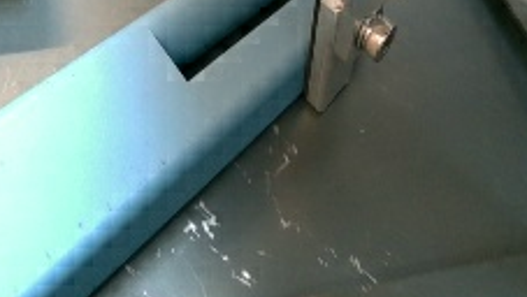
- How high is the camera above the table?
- 11.0 centimeters.
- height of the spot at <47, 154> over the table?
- 1.8 centimeters.
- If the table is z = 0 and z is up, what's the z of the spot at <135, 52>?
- 1.8 centimeters.
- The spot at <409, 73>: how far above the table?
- 0.0 centimeters.
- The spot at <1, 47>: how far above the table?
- 0.0 centimeters.
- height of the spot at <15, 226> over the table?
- 1.7 centimeters.
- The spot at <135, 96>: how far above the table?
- 1.7 centimeters.
